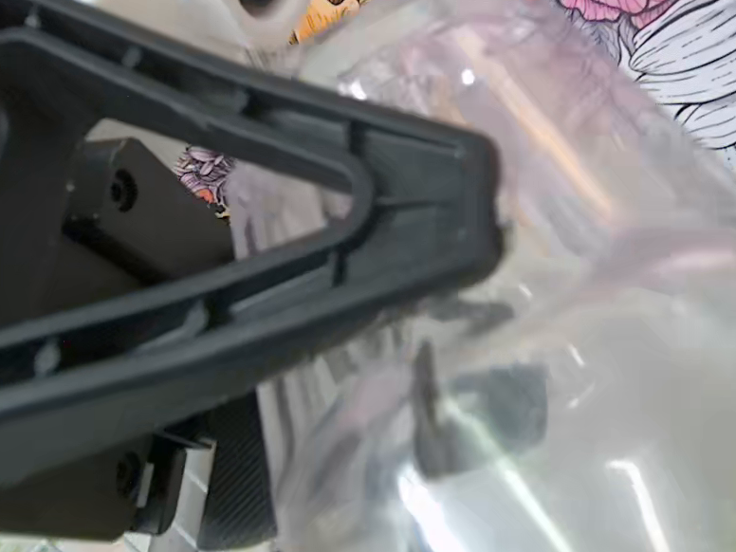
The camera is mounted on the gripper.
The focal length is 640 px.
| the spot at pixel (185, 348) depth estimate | 6 cm. |
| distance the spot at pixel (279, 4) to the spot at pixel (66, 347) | 11 cm. |
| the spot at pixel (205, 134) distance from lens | 8 cm. |
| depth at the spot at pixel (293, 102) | 7 cm. |
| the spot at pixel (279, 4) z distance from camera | 15 cm. |
